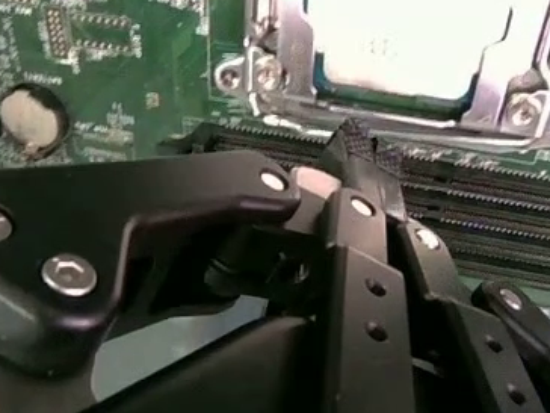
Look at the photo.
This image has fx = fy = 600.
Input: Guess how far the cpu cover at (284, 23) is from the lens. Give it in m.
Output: About 0.156 m
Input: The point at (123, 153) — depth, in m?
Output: About 0.202 m
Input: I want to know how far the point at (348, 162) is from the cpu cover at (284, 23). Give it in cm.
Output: About 4.4 cm
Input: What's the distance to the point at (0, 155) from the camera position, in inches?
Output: About 8.5 in
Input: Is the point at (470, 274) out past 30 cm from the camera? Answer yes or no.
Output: No
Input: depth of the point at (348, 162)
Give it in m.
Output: About 0.139 m
